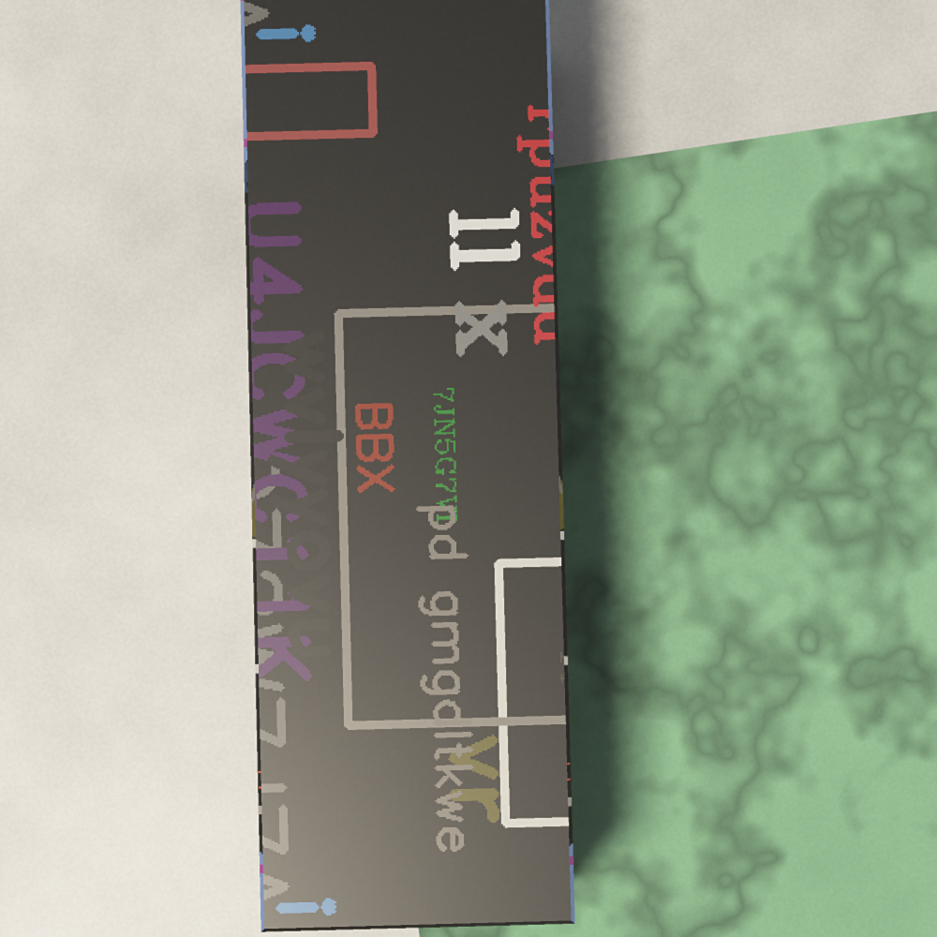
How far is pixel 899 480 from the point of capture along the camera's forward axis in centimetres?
62.7

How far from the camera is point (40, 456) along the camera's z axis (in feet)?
2.056

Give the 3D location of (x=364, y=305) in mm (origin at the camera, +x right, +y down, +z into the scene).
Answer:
(-22, -34, 556)

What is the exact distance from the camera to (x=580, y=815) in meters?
0.623

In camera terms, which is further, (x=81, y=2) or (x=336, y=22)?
(x=81, y=2)

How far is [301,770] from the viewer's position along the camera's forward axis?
0.551m

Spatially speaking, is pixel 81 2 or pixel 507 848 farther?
pixel 81 2

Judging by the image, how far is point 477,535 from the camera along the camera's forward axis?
1.817 feet

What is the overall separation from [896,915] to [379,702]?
0.149 meters

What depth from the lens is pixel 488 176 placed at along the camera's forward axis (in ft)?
1.829

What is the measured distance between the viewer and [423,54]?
1.833 feet

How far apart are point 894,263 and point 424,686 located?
164 millimetres

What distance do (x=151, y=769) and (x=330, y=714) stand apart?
87mm

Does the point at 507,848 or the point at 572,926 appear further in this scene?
the point at 572,926

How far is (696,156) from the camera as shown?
631 mm

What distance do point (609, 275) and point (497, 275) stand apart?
0.255 ft

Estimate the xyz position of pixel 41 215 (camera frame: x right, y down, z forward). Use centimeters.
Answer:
(-10.1, -6.0, 63.0)
